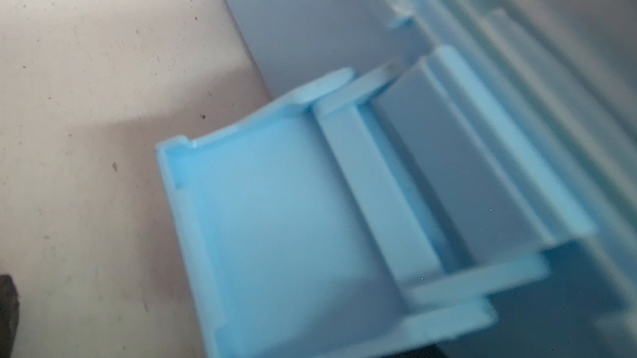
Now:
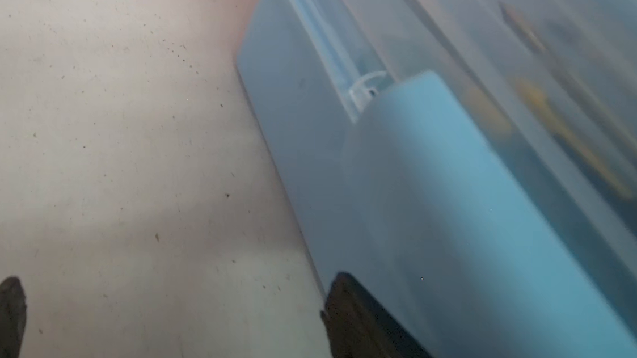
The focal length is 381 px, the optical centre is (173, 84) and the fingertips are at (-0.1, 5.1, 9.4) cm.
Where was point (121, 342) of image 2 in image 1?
[66, 291]
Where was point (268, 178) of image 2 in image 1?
[254, 95]
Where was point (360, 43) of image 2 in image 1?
out of view
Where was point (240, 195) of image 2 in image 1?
[219, 115]
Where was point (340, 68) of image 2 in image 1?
out of view
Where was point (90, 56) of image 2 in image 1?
out of view
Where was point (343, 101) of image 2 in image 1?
out of view
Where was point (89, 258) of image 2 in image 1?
[27, 193]
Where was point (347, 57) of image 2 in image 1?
out of view
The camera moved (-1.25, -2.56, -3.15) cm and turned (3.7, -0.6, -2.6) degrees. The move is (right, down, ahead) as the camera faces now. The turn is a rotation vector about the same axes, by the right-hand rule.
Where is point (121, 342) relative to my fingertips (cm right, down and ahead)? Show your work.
Same point in image 1: (66, 291)
Lens distortion: small
With the camera's turn undone = (66, 291) rotated by (-3.7, 0.6, 2.6) degrees = (56, 318)
Shift in x = 56 − 121 = -65 px
Pixels from centre = 56 − 173 = -117 px
Depth = (focal length × move right − pixels from centre × move ahead) ÷ shift = (381 × (-1.25) − (-117) × (-3.15)) ÷ (-65) = (-476.25 − 368.55) ÷ (-65) = -844.8 ÷ (-65) = 13.0 cm
Right of the camera ≈ -1.8 cm
Down from the camera ≈ 8.3 cm
Offset = (right, down, depth) − fingertips = (-1.8, 8.3, 13.0) − (-0.1, 5.1, 9.4) = (-1.7, 3.2, 3.6) cm
Between the fingers? no
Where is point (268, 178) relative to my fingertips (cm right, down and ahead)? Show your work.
Same point in image 1: (254, 95)
Lens distortion: small, but non-square pixels can throw off triangulation
Depth ≈ 17.6 cm
Right of the camera ≈ 4.4 cm
Down from the camera ≈ 4.1 cm
Offset = (right, down, depth) − fingertips = (4.4, 4.1, 17.6) − (-0.1, 5.1, 9.4) = (4.5, -1.0, 8.2) cm
Between the fingers? no
